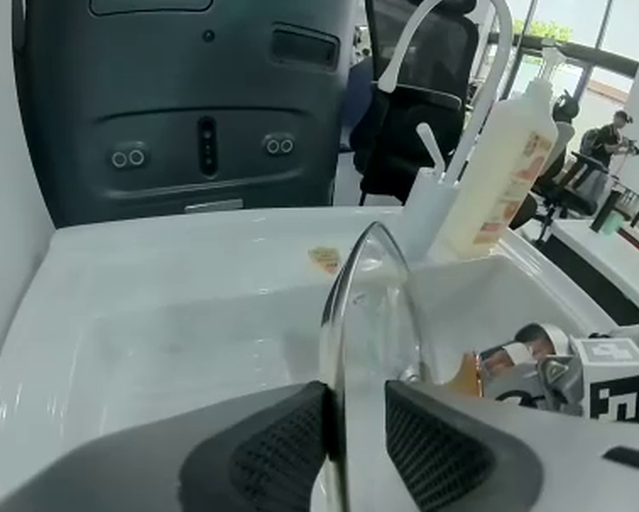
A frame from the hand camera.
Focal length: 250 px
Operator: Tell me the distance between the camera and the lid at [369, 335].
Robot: 30.9 cm.
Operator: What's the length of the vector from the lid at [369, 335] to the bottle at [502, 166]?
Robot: 28.2 cm.
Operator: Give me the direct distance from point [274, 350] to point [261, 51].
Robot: 39.7 cm.
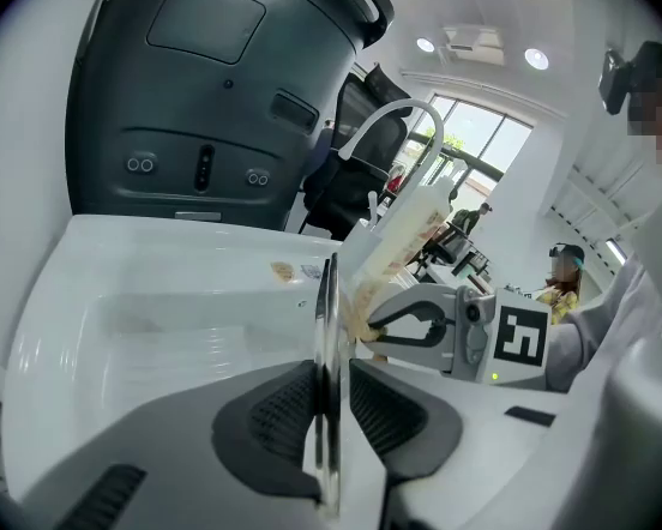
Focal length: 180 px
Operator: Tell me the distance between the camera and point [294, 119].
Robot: 32.3 cm.
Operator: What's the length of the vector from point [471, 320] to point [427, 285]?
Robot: 6.1 cm.
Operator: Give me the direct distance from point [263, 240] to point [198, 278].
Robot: 12.2 cm.
